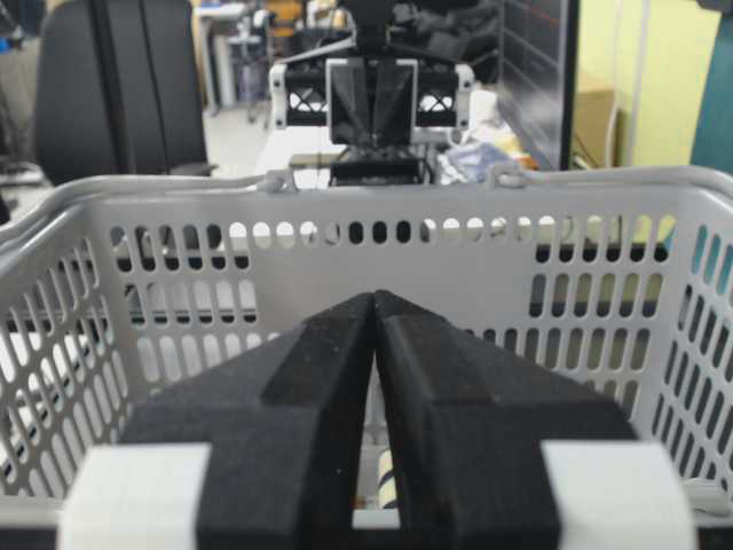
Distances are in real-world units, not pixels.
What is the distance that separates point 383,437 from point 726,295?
0.210m

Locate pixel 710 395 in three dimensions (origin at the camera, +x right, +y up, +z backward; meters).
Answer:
(0.177, -0.056, -0.377)

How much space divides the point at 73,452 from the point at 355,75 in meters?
0.281

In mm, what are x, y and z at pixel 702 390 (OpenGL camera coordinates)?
(175, -54, -383)

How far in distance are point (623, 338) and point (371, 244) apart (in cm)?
15.0

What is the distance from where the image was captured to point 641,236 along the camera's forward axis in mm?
384

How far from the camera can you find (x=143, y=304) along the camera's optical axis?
0.447 m

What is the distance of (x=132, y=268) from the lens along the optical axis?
1.436 feet

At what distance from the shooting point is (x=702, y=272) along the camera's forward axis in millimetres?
395

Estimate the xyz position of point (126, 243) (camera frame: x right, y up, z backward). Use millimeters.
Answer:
(-134, 24, -424)

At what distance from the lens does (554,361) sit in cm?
42.5

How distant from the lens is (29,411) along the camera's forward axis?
0.336m

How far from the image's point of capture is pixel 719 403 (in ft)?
1.151

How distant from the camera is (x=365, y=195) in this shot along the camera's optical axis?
0.412 m

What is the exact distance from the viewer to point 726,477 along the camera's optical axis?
0.356m
